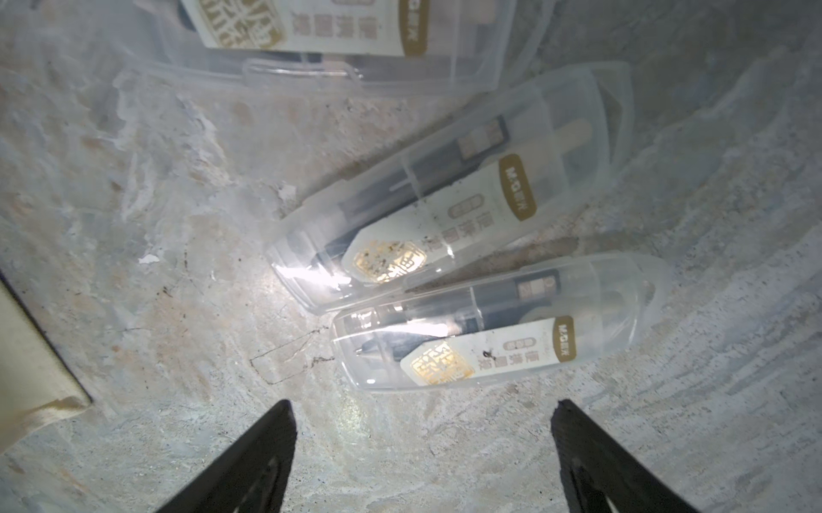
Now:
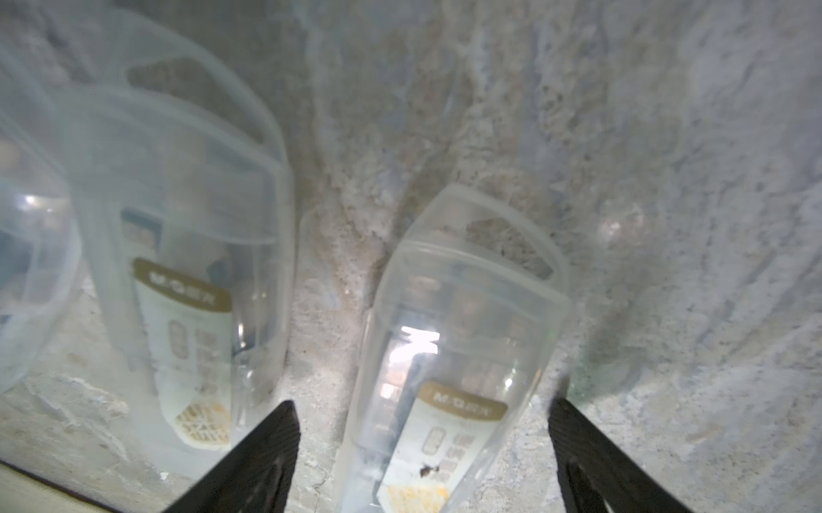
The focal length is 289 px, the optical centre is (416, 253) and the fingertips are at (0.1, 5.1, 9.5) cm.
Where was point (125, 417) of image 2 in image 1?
[205, 187]
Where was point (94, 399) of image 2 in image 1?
[194, 149]
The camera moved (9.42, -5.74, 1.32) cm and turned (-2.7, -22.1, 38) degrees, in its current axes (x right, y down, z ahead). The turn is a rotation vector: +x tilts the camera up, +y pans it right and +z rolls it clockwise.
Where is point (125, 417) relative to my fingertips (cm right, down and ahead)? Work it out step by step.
Match in image 1: (205, 187)
Lens distortion: small
With the camera's turn undone = (205, 187) rotated by (2.7, 22.1, -38) degrees = (337, 274)
Disparity in x = 337 - 125 = 212 px
Pixels from centre = 337 - 416 = -79 px
Depth = (focal length * move right - pixels from centre * move ahead) / disparity = (289 * 9.42 - (-79) * 1.32) / 212 = (2722.38 - (-104.28)) / 212 = 2826.66 / 212 = 13.3 cm
Right of the camera ≈ -13.5 cm
Down from the camera ≈ 7.1 cm
From the fingertips = (right, down, depth) - fingertips = (-13.5, 7.1, 13.3) - (0.1, 5.1, 9.5) = (-13.6, 2.0, 3.8) cm
Would the fingertips close on that exact spot? no
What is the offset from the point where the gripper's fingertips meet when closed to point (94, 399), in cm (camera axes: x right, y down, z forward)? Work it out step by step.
Match in image 1: (194, 149)
Lens distortion: small
With the camera's turn undone = (194, 149) rotated by (2.7, 22.1, -38) degrees = (314, 254)
Disparity in x = 314 - 94 = 220 px
Pixels from centre = 314 - 416 = -102 px
Depth = (focal length * move right - pixels from centre * move ahead) / disparity = (289 * 9.42 - (-102) * 1.32) / 220 = (2722.38 - (-134.64)) / 220 = 2857.02 / 220 = 13.0 cm
Right of the camera ≈ -14.6 cm
Down from the camera ≈ 6.2 cm
From the fingertips = (right, down, depth) - fingertips = (-14.6, 6.2, 13.0) - (0.1, 5.1, 9.5) = (-14.7, 1.1, 3.5) cm
Would the fingertips close on that exact spot? no
